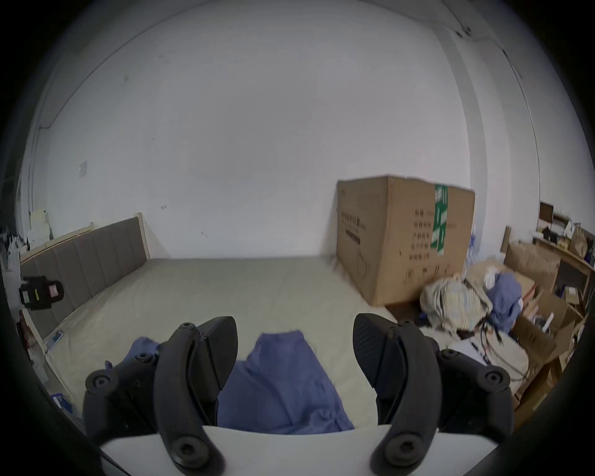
Please tell me the depth of point (408,302) as seen from the camera. Report lengths in inches. Roughly is fine. Answer in JSON.
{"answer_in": 25}

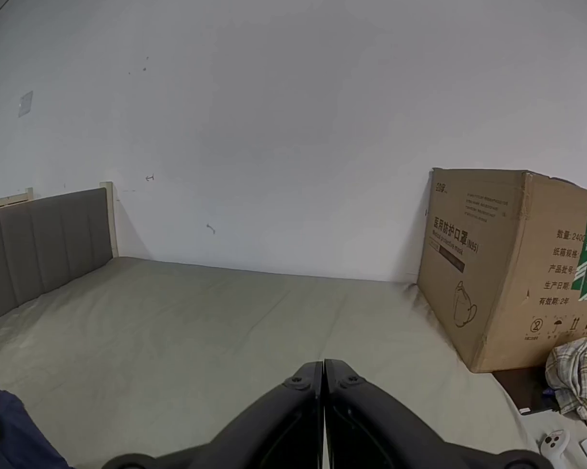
Please tell me the depth of point (338,237) as seen from the camera. Report lengths in inches. Roughly is fine. Answer in JSON.
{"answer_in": 44}

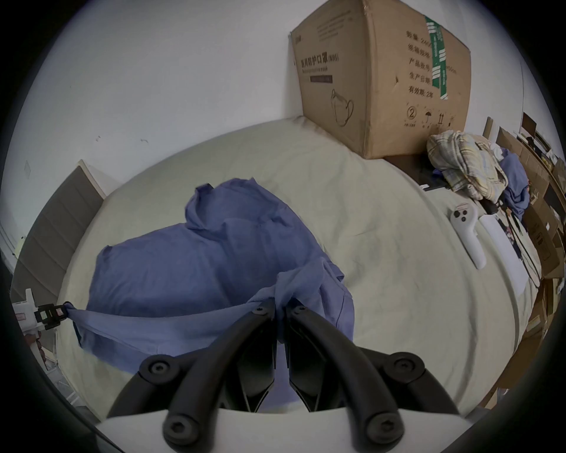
Please tell me the depth of point (302,89) as seen from the camera. Report lengths in inches. Roughly is fine. Answer in JSON.
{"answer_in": 21}

